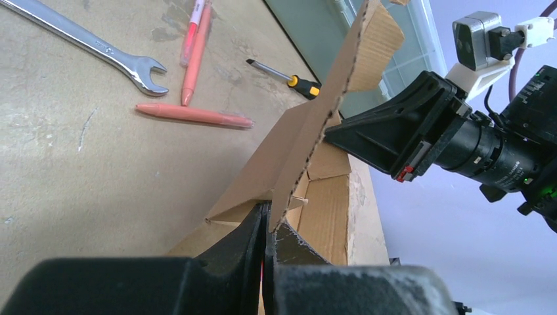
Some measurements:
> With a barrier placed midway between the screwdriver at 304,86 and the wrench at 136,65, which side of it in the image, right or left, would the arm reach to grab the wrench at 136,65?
left
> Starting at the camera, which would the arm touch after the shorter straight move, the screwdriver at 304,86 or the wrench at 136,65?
the wrench
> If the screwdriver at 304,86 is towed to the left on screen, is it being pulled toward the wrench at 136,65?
yes
